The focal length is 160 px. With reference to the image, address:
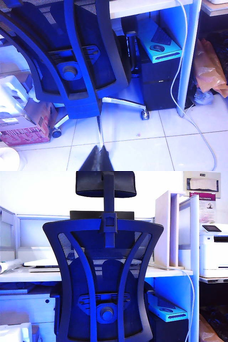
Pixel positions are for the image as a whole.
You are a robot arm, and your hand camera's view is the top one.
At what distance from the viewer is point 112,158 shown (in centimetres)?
88.6

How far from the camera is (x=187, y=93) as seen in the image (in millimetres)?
1010
